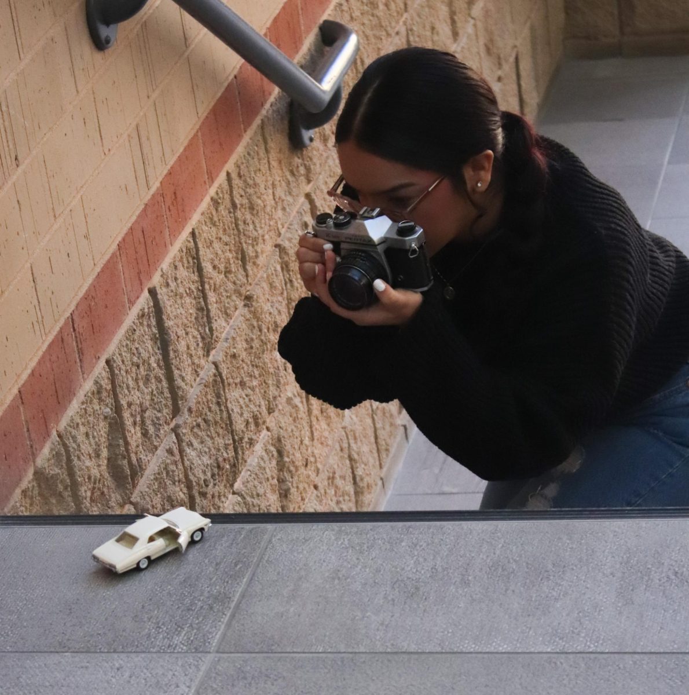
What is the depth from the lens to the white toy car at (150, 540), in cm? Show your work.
Opposite edges: (97, 563), (203, 517)
Physical size parallel to the image plane ≈ 13.4 cm
Apparent size = √((203 - 97)² + (563 - 517)²) = 116 px
Focal length ≈ 3580 px
Distance = focal length · physical size / apparent size = 3580 · 13.4 / 116 = 413.6 cm
